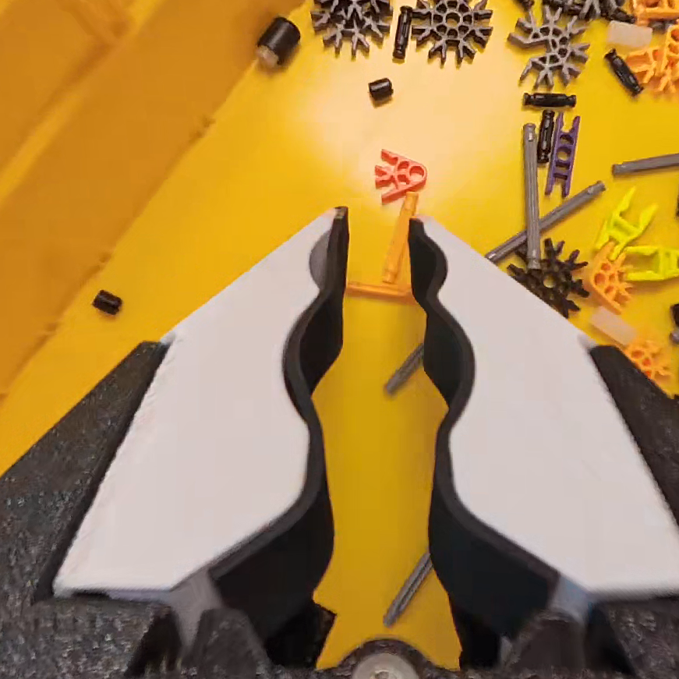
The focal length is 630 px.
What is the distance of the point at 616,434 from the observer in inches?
3.15

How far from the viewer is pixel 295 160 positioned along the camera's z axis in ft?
0.565

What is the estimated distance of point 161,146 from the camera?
16.3cm

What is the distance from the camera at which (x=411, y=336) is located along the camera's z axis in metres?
0.171

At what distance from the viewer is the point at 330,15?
0.544 ft

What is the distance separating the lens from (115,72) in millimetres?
131

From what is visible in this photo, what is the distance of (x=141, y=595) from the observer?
6.7 cm

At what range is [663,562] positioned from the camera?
6.6cm

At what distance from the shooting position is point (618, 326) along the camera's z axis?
16.3cm
